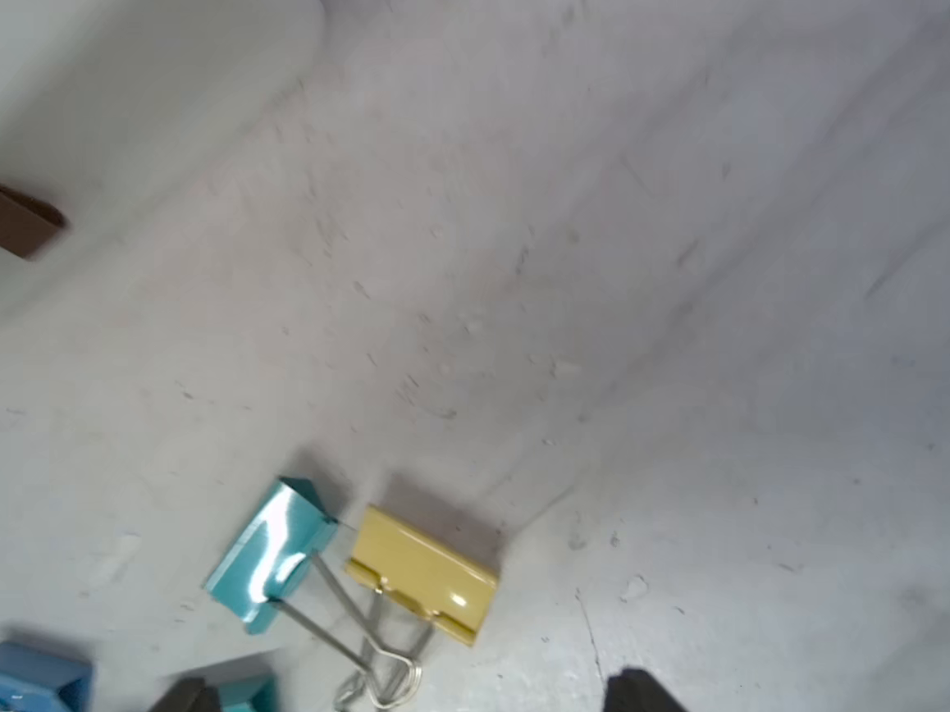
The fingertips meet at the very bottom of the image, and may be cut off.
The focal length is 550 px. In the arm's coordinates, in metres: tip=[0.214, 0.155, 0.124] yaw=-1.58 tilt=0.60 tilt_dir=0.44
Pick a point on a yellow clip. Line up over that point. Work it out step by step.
Yellow clip: pixel (422, 573)
Where the gripper would land: (491, 571)
Gap right in the image ≈ -0.024 m
Gap up in the image ≈ -0.002 m
Image right, in the arm's axes = (cos(yaw), sin(yaw)) = (cos(-1.58), sin(-1.58)) = (-0.009, -1.000)
Image up, in the arm's axes = (-sin(yaw), cos(yaw)) = (1.000, -0.009)
Move = gap right * image right + gap up * image up = -0.024 * (-0.009, -1.000) + (-0.002) * (1.000, -0.009) = (-0.002, 0.024) m
Goal = tip + move = (0.214, 0.155) + (-0.002, 0.024) = (0.212, 0.179) m
Length of the move = sqrt((-0.002)^2 + 0.024^2) = 0.024 m
Already lined up (within 0.02 m)? 0.024 >= 0.02, so no
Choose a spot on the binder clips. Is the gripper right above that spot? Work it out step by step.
Binder clips: pixel (271, 557)
Where the gripper would land: (491, 571)
Gap right in the image ≈ -0.082 m
Gap up in the image ≈ 0.000 m
Image right, in the arm's axes = (cos(yaw), sin(yaw)) = (cos(-1.58), sin(-1.58)) = (-0.009, -1.000)
Image up, in the arm's axes = (-sin(yaw), cos(yaw)) = (1.000, -0.009)
Move = gap right * image right + gap up * image up = -0.082 * (-0.009, -1.000) + 0.000 * (1.000, -0.009) = (0.001, 0.082) m
Goal = tip + move = (0.214, 0.155) + (0.001, 0.082) = (0.215, 0.237) m
Length of the move = sqrt(0.001^2 + 0.082^2) = 0.082 m
Lined up (within 0.02 m)? 0.082 >= 0.02, so no
